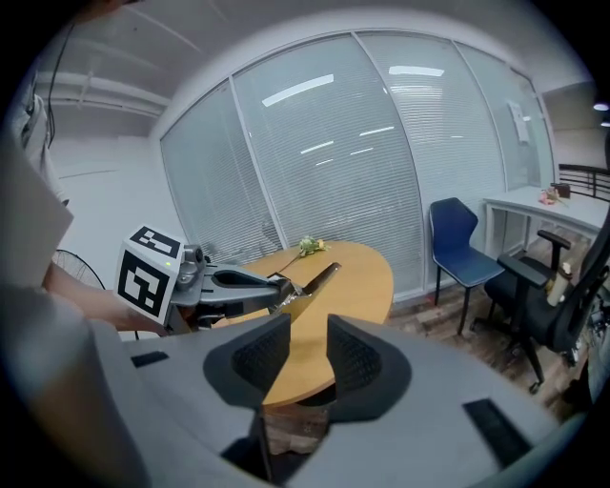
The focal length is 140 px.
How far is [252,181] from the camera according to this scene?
1024mm

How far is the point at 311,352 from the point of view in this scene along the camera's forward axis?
0.26m

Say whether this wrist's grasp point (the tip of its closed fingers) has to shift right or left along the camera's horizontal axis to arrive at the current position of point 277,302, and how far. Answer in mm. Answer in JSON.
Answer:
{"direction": "left", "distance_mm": 31}

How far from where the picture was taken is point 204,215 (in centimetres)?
119.1

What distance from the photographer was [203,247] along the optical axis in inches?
51.51

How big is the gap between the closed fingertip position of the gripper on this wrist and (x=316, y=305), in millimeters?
329

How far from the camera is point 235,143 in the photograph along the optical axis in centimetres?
94.1

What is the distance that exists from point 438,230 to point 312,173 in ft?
3.15

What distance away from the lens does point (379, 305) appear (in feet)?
1.06

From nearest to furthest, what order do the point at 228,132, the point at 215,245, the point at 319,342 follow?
1. the point at 319,342
2. the point at 228,132
3. the point at 215,245

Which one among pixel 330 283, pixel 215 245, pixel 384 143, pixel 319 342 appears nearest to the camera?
pixel 319 342

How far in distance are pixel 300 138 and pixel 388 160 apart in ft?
2.02

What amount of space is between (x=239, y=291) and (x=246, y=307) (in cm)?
2.1

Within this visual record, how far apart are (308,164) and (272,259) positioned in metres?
0.70

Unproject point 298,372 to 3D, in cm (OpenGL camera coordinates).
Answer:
(-1.6, -25.0, -22.3)

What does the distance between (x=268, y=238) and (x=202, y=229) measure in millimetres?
730

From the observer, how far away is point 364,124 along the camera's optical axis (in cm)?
76.5

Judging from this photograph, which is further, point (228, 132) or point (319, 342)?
point (228, 132)

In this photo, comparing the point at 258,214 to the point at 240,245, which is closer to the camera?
the point at 258,214

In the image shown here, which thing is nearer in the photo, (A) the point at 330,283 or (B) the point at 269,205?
(A) the point at 330,283

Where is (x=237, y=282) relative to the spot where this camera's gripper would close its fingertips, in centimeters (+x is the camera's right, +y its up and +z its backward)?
(-9.8, -0.7, -9.6)

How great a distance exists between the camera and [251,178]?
1018 millimetres

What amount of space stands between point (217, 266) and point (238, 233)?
3.605 feet

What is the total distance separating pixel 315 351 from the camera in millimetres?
262

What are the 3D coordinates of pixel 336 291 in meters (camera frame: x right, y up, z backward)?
(0.095, -0.154, -0.441)

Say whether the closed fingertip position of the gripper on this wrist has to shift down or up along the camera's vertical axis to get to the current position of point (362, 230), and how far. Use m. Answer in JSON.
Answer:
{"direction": "up", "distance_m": 0.145}

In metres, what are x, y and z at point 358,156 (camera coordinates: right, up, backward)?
(0.344, 0.574, -0.846)
